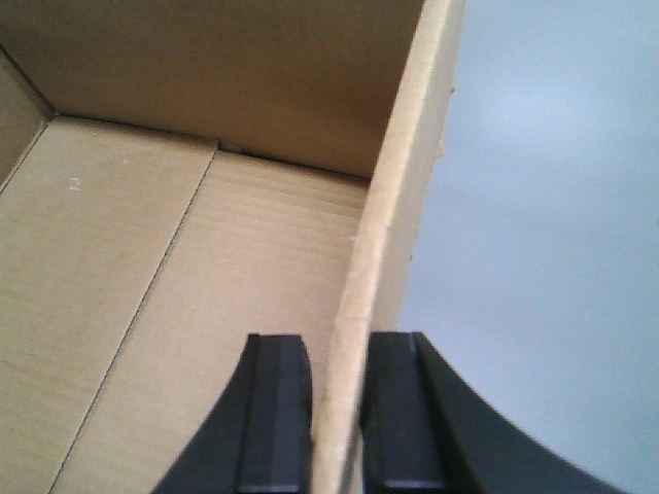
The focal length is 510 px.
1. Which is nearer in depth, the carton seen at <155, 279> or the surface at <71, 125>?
The carton seen at <155, 279>.
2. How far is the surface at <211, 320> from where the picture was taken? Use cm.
30.1 centimetres.
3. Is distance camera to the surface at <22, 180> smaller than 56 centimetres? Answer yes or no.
Yes.
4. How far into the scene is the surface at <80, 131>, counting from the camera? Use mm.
378 millimetres.
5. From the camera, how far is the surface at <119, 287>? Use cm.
31.8 centimetres.
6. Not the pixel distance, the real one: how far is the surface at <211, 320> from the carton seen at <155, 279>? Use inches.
1.9 inches.
